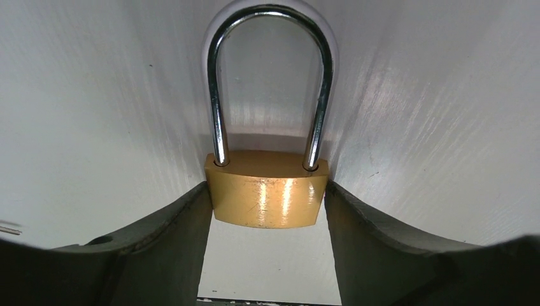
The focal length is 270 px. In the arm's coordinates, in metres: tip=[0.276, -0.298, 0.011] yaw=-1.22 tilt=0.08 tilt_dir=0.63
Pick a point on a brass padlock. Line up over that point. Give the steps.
Brass padlock: at (267, 184)
Going straight down, the gripper lands at: (268, 186)
Error right in the picture ≈ 0.000 m
Error up in the picture ≈ 0.019 m
Picture right, in the arm's axes = (cos(yaw), sin(yaw)) = (cos(-1.22), sin(-1.22)) = (0.344, -0.939)
Picture up, in the arm's axes = (-sin(yaw), cos(yaw)) = (0.939, 0.344)
Move = error right × picture right + error up × picture up = 0.000 × (0.344, -0.939) + 0.019 × (0.939, 0.344) = (0.018, 0.007) m
New position = tip + move = (0.276, -0.298) + (0.018, 0.007) = (0.294, -0.291) m
Distance to move = √(0.018² + 0.007²) = 0.019 m
Lined up before the move (within 0.02 m)? 0.019 < 0.02, so yes
